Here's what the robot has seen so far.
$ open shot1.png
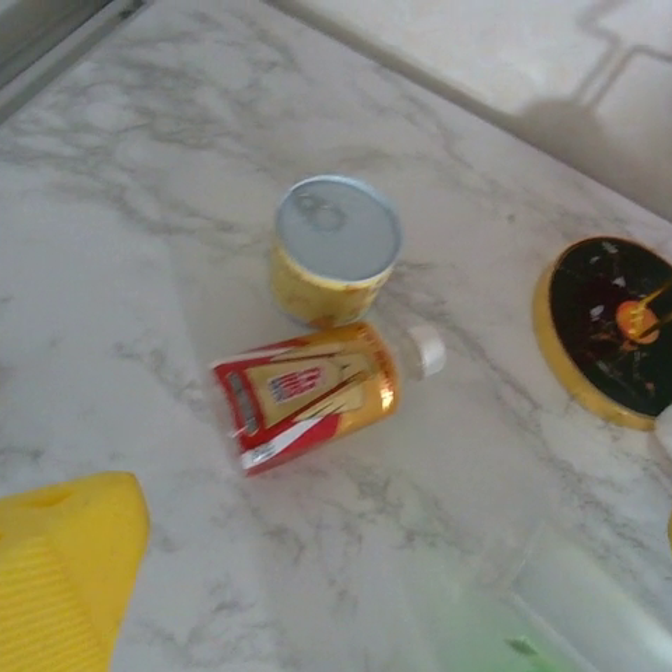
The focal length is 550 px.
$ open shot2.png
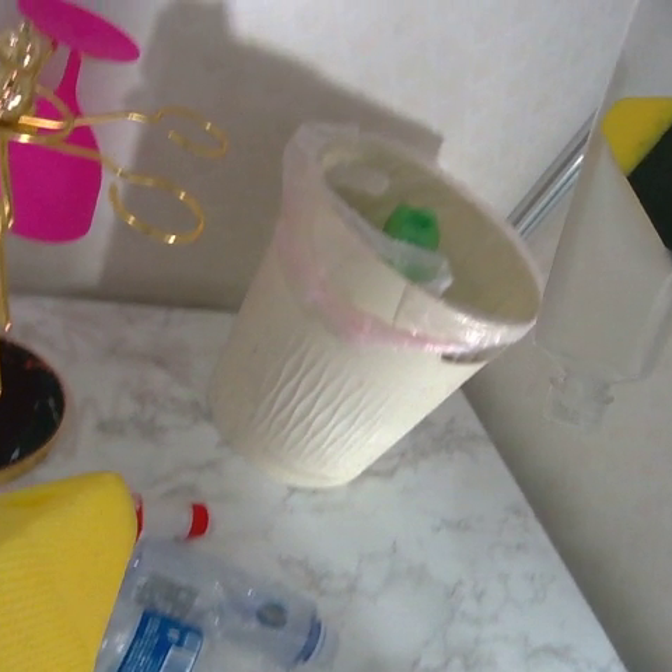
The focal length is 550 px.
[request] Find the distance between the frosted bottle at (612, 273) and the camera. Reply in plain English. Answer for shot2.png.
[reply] Along the camera's viewing axis, the frosted bottle at (612, 273) is 24.1 centimeters out.
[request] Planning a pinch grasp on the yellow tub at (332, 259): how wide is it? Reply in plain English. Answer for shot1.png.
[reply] In reality, the yellow tub at (332, 259) is 7.1 centimeters wide.
